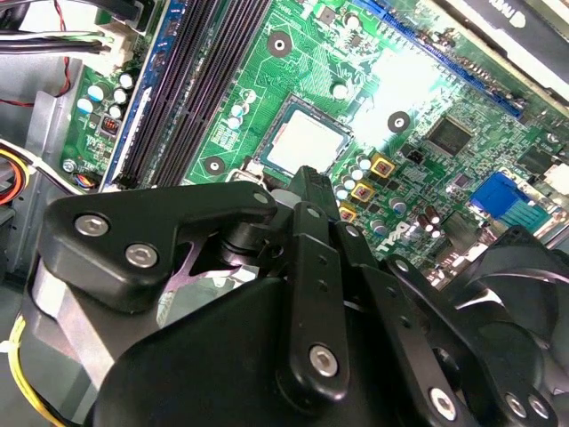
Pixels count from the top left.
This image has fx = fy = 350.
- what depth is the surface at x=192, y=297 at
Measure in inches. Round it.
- 8 in
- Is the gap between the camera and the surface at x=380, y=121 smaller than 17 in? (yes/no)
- Yes
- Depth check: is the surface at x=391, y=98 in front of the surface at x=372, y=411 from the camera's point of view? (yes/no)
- No
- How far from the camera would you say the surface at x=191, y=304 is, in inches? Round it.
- 8 in
